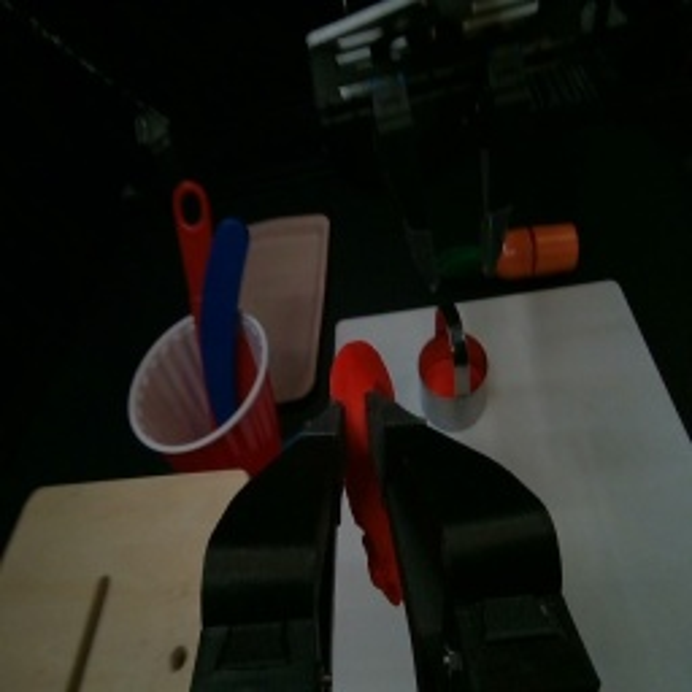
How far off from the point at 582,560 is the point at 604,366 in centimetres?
13.4

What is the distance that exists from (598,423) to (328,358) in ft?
0.788

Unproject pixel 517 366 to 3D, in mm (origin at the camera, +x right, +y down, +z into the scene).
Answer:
(149, 9, 371)

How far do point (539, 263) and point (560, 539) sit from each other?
20.5cm

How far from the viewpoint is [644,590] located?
26.6cm

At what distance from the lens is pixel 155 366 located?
31.0 centimetres

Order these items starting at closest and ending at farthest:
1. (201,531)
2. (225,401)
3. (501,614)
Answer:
(501,614)
(201,531)
(225,401)

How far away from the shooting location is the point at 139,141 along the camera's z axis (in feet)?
2.166

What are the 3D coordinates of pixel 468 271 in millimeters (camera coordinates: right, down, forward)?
(126, -63, 443)

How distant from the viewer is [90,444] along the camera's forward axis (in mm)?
434

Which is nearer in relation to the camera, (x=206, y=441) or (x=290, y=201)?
(x=206, y=441)

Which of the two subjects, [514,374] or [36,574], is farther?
[514,374]

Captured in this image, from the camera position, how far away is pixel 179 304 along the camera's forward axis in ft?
1.693

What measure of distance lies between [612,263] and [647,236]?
0.048 metres

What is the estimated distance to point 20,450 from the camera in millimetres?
444

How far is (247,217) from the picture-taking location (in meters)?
0.586

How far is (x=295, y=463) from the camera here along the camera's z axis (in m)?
0.099

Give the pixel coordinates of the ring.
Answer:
[458, 409]
